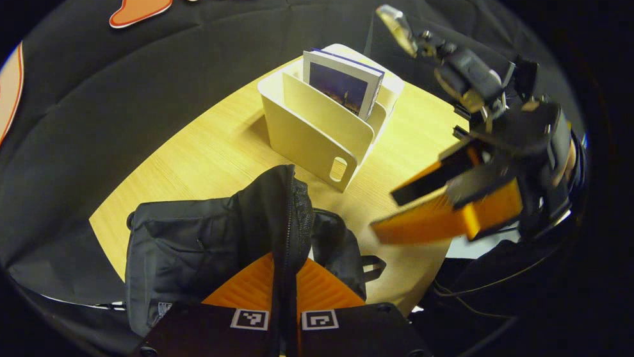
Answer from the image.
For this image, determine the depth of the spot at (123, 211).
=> 34.6 centimetres.
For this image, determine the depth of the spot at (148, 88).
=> 28.8 centimetres.
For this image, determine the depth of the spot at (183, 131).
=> 48.7 centimetres.
